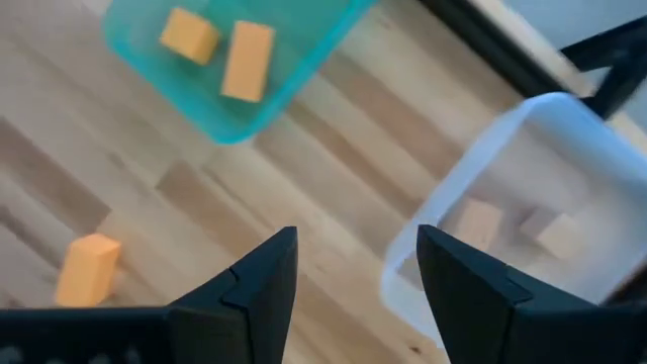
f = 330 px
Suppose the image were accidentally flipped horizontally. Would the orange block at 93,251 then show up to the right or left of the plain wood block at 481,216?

right

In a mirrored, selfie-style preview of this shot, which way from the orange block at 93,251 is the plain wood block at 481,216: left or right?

left

